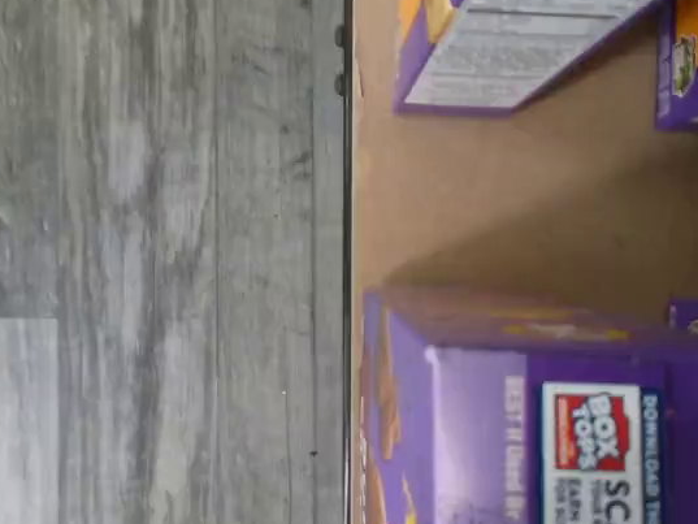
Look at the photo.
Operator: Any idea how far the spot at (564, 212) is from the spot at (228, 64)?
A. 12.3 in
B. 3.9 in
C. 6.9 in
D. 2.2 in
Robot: C
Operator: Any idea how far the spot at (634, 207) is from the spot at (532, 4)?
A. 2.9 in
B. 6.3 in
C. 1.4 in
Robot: B
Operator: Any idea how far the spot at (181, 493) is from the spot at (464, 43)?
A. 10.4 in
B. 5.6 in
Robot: A
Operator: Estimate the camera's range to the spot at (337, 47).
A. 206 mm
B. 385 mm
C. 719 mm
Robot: B
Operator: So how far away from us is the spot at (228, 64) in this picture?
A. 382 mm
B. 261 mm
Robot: A
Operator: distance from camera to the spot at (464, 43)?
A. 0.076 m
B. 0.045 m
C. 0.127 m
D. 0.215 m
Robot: D
